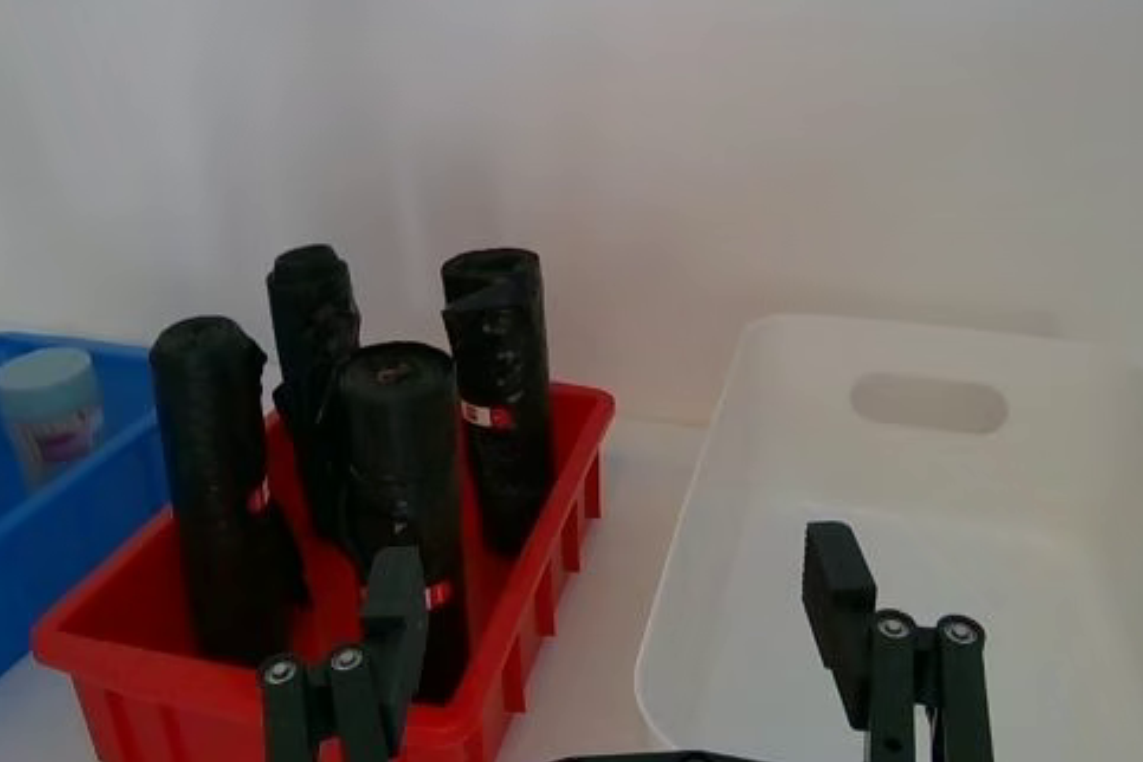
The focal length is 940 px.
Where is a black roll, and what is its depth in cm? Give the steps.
Location: (242, 566)
Endpoints: (170, 500), (266, 483)
Size in the image = sqrt((266 - 170)^2 + (500 - 483)^2) = 97 px
True size ≈ 3.8 cm
Distance = focal length * true size / size in the image = 940 * 3.8 / 97 = 36.8 cm
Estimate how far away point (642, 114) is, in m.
0.55
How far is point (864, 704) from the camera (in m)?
0.14
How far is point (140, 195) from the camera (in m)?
0.67
